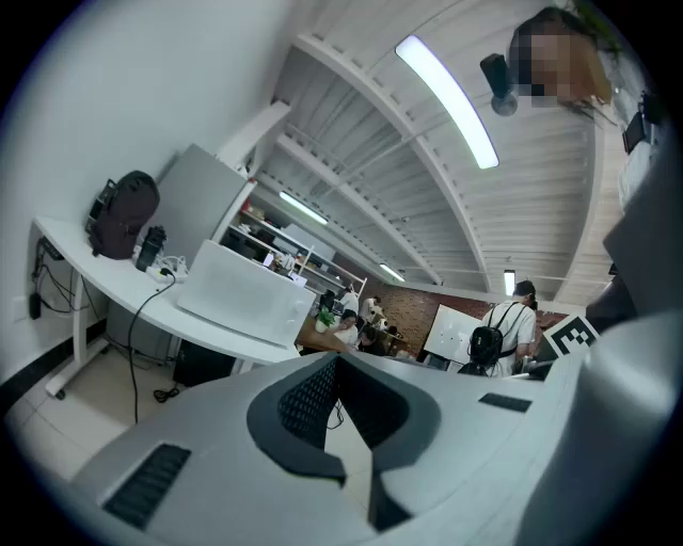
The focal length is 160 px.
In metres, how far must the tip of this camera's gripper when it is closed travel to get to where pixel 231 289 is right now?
0.53

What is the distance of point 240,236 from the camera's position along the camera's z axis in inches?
138.75

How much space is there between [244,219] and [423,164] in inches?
142.24

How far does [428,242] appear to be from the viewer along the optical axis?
3234 millimetres

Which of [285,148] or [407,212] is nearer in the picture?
[285,148]

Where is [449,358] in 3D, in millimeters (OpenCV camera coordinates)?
(2001, 1610, 2355)

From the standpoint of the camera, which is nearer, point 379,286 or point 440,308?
point 440,308

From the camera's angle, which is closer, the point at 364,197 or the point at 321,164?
the point at 321,164

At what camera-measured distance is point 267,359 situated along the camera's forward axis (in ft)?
1.51

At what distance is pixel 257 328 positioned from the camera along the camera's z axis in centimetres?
54.0

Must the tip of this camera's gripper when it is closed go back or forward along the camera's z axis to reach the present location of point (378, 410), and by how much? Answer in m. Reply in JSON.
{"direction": "back", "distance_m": 0.044}

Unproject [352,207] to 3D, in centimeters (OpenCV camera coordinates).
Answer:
(28.7, -134.9, 329.8)

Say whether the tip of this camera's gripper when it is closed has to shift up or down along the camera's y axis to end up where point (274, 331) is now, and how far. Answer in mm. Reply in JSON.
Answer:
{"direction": "down", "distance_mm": 180}

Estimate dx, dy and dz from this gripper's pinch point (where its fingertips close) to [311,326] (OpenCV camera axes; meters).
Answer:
(-0.236, 0.406, 1.136)

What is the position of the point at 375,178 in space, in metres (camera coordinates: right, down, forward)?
(0.564, -1.446, 2.298)

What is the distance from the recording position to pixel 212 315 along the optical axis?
462 mm

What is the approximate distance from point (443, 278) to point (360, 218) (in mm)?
3249

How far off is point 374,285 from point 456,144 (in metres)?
5.16

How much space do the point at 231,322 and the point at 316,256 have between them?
12.216 ft

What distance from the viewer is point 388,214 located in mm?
3030

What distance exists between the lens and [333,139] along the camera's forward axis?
186.6 centimetres

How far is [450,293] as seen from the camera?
4153 mm

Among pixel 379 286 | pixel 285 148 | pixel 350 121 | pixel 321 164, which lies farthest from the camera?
pixel 379 286

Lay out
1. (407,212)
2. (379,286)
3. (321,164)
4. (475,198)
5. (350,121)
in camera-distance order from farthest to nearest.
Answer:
(379,286)
(407,212)
(321,164)
(475,198)
(350,121)

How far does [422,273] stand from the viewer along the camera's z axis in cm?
461.0

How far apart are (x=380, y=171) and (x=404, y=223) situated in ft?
4.16

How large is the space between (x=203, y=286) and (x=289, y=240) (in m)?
3.44
